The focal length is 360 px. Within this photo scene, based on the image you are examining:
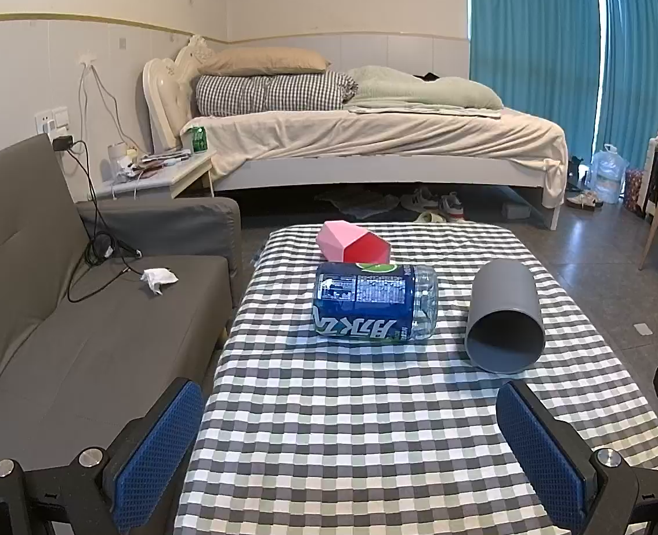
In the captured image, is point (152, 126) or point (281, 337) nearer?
point (281, 337)

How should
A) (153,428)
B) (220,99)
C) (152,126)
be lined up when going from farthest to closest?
(220,99), (152,126), (153,428)

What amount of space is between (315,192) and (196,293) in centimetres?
143.4

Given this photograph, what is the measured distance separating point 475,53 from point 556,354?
3.232 m

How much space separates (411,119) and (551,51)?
94.98 inches

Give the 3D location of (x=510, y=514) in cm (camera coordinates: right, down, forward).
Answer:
(11.6, 16.0, 16.9)

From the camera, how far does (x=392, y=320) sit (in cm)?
30.3

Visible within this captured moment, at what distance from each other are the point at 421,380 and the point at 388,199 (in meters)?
1.845

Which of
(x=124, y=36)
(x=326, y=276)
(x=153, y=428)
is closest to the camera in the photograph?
(x=153, y=428)

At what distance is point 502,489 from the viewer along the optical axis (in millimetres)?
187

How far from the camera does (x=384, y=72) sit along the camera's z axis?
2.117 m

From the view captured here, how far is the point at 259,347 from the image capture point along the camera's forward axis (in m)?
0.331

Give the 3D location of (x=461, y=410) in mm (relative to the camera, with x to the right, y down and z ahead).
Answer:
(104, 113, 254)

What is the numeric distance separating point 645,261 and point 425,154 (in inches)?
55.36

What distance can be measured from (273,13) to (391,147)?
2010 mm

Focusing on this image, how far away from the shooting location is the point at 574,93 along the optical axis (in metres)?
2.636

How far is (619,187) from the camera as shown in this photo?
7.000 ft

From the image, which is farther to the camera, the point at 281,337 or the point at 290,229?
the point at 290,229

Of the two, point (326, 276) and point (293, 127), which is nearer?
point (326, 276)

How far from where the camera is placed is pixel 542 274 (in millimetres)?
421

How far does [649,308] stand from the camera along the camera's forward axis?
107.0 cm

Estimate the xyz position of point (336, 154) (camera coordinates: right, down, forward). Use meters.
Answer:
(0.032, -0.520, 1.598)

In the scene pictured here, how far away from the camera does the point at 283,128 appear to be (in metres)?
1.575
